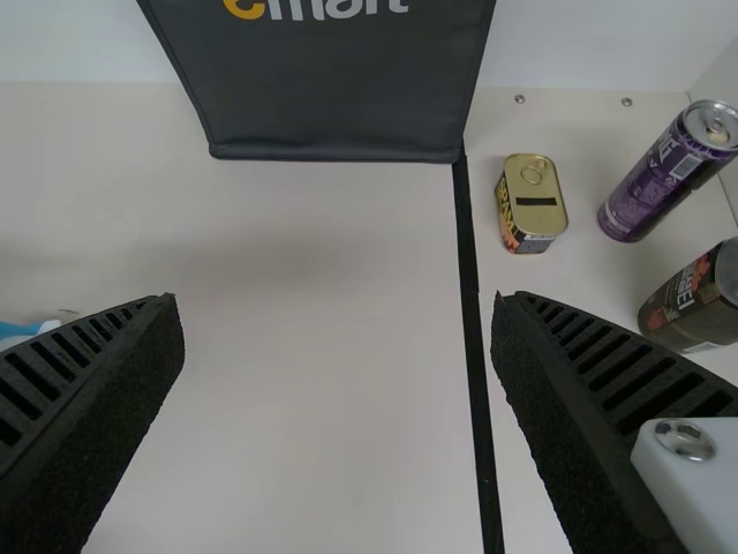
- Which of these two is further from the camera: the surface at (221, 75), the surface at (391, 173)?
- the surface at (391, 173)
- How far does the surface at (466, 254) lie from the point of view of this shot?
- around 49.0cm
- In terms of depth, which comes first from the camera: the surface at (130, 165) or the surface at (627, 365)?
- the surface at (627, 365)
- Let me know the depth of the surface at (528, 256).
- around 49.0cm
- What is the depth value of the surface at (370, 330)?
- around 45.3cm
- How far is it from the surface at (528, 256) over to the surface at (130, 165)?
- around 47.0cm
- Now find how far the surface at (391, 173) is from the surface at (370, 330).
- around 19.4cm
